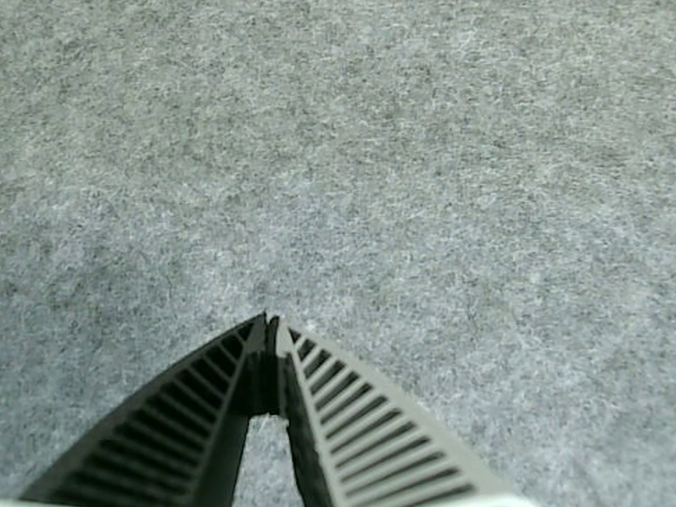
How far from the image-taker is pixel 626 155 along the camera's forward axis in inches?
8.66

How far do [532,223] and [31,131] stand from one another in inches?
6.46

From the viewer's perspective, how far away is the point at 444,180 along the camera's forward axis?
0.210 meters

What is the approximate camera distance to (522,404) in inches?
7.37

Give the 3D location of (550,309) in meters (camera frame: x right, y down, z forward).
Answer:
(0.064, 0.017, 0.197)

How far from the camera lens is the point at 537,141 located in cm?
21.8

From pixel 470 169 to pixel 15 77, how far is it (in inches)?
6.08

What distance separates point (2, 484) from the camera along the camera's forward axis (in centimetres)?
16.8

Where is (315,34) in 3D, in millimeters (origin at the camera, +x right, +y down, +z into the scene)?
(-8, -78, 223)

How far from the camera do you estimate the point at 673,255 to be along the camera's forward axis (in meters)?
0.209

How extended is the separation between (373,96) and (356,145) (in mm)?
20

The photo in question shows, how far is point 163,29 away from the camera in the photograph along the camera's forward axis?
21.6 cm

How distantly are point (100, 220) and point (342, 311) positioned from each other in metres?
0.081

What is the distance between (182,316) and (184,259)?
0.018 meters

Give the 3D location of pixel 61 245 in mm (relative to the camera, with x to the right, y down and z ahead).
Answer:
(-85, -2, 189)

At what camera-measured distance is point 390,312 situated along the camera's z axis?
7.62 inches

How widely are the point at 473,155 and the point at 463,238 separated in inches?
1.20

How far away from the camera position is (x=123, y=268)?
7.49 inches
